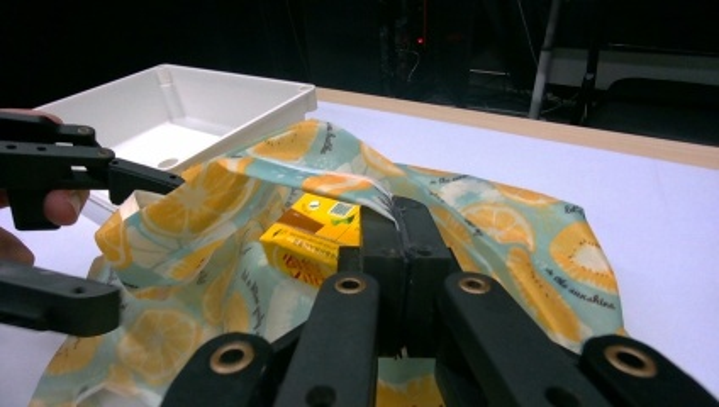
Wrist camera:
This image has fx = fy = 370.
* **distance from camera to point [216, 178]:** 177 millimeters.
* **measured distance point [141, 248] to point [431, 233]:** 149 millimeters.
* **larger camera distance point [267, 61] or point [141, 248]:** Point [267, 61].
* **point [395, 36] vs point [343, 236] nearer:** Point [343, 236].
